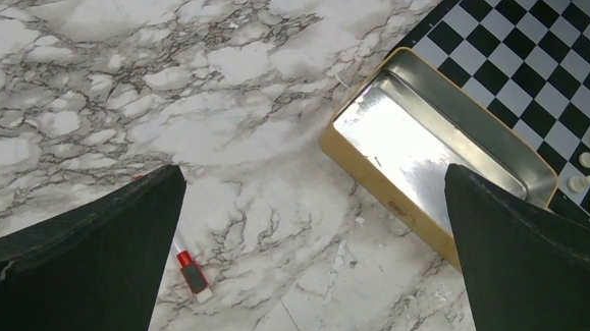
- side-to-side offset of the board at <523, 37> from fingertips
- 22.1 cm to the right
- Left of the end effector or right of it, where's the small red-capped marker at <191, 270>?
- Left
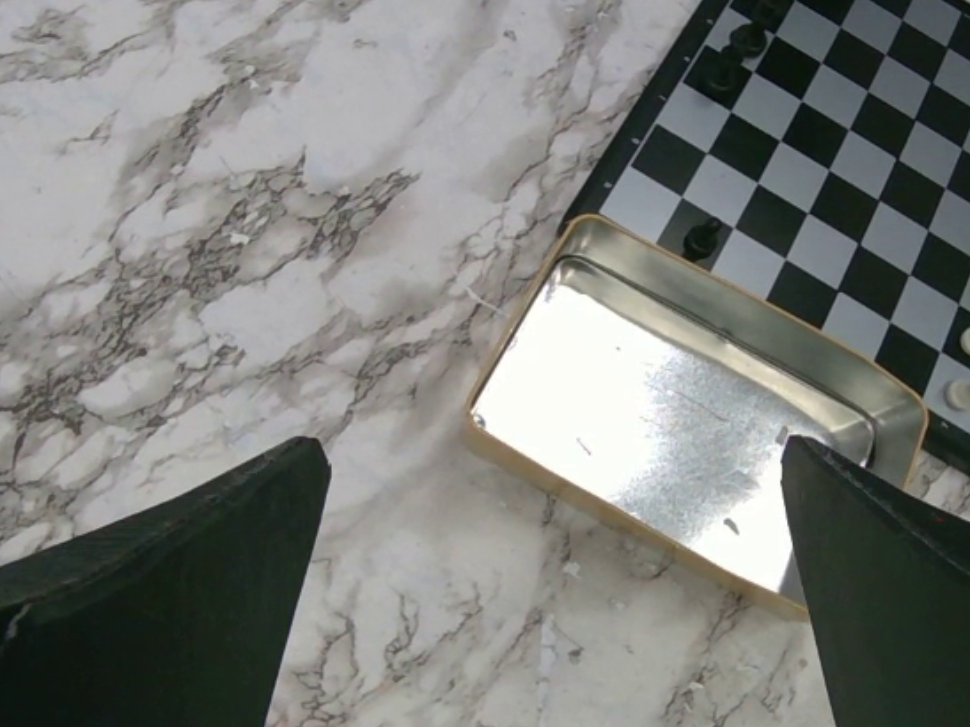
- side-to-side offset of the black pawn at <699, 245> from fingertips
- 6.6 cm to the right
- Left of the end effector or right of it, where's the board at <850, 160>?
- Right
